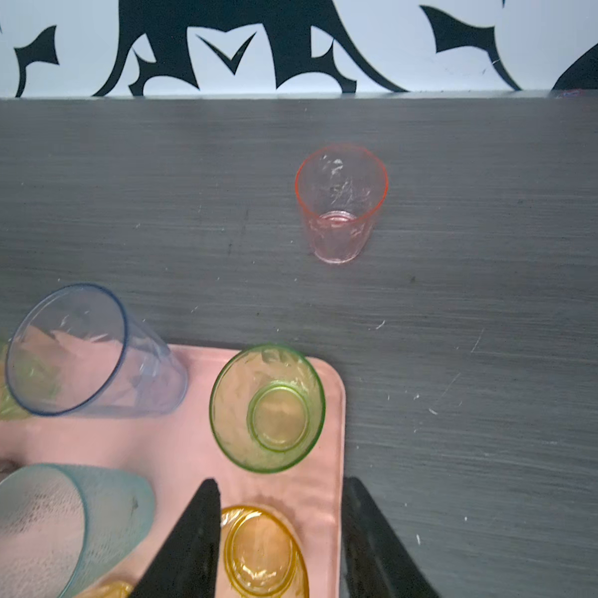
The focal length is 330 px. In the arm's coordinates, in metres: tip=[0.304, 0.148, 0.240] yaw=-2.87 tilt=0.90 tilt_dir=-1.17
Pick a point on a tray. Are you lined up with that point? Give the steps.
Tray: at (168, 449)
Going straight down, the gripper lands at: (319, 471)
Gap right in the picture: about -0.144 m
Gap up in the picture: about 0.019 m
Picture right, in the arm's axes = (cos(yaw), sin(yaw)) = (cos(-2.87), sin(-2.87)) = (-0.963, -0.268)
Picture up, in the arm's axes = (-sin(yaw), cos(yaw)) = (0.268, -0.963)
Move = gap right * picture right + gap up * picture up = -0.144 * (-0.963, -0.268) + 0.019 * (0.268, -0.963) = (0.144, 0.020) m
Goal = tip + move = (0.304, 0.148) + (0.144, 0.020) = (0.448, 0.168) m
Length of the move = sqrt(0.144^2 + 0.020^2) = 0.145 m
Lined up (within 0.02 m)? 0.145 >= 0.02, so no
